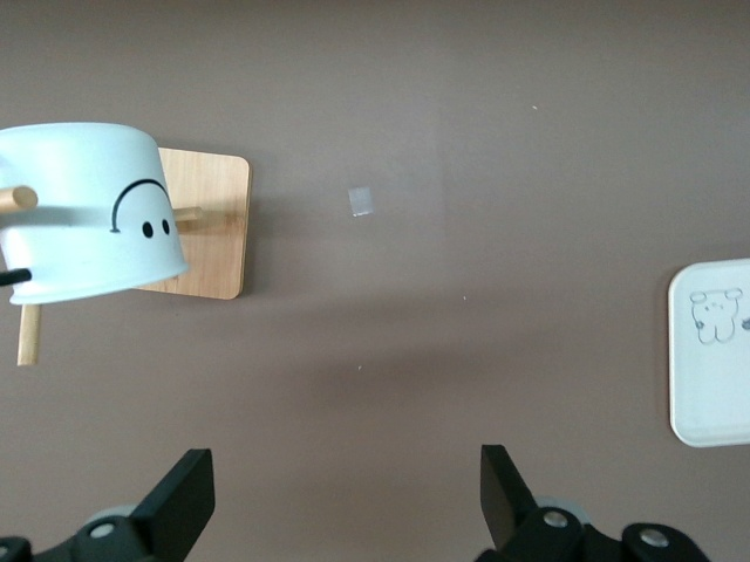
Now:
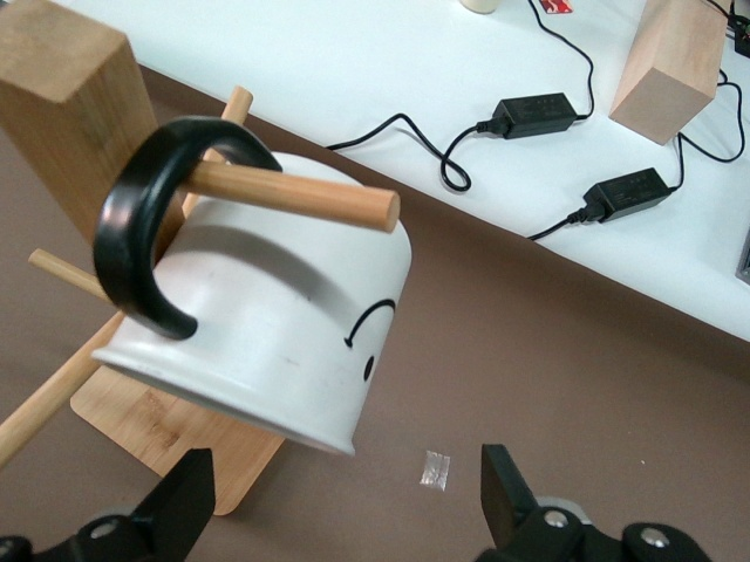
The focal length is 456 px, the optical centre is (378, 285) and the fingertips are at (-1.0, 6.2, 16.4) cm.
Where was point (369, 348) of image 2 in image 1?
[138, 221]
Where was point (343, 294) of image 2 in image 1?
[89, 209]
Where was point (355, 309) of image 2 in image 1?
[104, 211]
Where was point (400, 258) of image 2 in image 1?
[116, 155]
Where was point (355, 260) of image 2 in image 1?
[82, 184]
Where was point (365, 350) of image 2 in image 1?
[134, 224]
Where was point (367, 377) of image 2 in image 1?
[151, 234]
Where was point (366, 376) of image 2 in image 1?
[149, 234]
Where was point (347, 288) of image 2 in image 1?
[89, 204]
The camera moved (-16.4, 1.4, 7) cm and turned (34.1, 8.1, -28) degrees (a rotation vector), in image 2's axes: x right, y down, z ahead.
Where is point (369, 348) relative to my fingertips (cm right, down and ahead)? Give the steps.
In image 1: (138, 221)
Lens distortion: small
Corrected for the turn = (138, 221) rotated by (-34.1, -8.1, 28) degrees = (41, 360)
Shift in x = 41 - 369 = -328 px
Pixels from centre = 41 - 378 = -337 px
Depth = (focal length * move right - pixels from centre * move ahead) / shift = (456 * (-16.4) - (-337) * 7) / (-328) = (-7478.4 - (-2359)) / (-328) = -5119.4 / (-328) = 15.6 cm
Right of the camera = (x - centre x) * depth / focal length = (369 - 378) * 15.6 / 456 = -0.3 cm
Down from the camera = (y - centre y) * depth / focal length = (348 - 285) * 15.6 / 456 = 2.2 cm
From the fingertips = (right, down, depth) - fingertips = (-0.3, 2.2, 15.6) - (-1.0, 6.2, 16.4) = (0.7, -4.0, -0.8) cm
Between the fingers? no
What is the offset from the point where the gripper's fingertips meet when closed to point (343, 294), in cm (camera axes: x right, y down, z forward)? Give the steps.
In image 1: (89, 209)
Lens distortion: small
Corrected for the turn = (89, 209) rotated by (-34.1, -8.1, 28) degrees = (6, 324)
Shift in x = 6 - 343 = -337 px
Pixels from centre = 6 - 378 = -372 px
Depth = (focal length * move right - pixels from centre * move ahead) / shift = (456 * (-16.4) - (-372) * 7) / (-337) = (-7478.4 - (-2604)) / (-337) = -4874.4 / (-337) = 14.5 cm
Right of the camera = (x - centre x) * depth / focal length = (343 - 378) * 14.5 / 456 = -1.1 cm
Down from the camera = (y - centre y) * depth / focal length = (294 - 285) * 14.5 / 456 = 0.3 cm
From the fingertips = (right, down, depth) - fingertips = (-1.1, 0.3, 14.5) - (-1.0, 6.2, 16.4) = (-0.1, -5.9, -1.9) cm
Between the fingers? no
